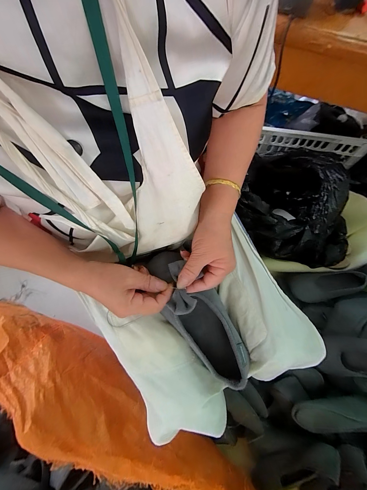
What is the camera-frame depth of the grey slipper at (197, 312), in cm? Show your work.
Opposite edges: (148, 261), (247, 380)
True span across the line of sight ≈ 23.5 cm
Span in the image = √((247 − 148)² + (380 − 261)²) = 155 px
Focal length ≈ 200 px
Distance = focal length × true span ÷ span in the image = 200 × 23.5 ÷ 155 = 30.3 cm
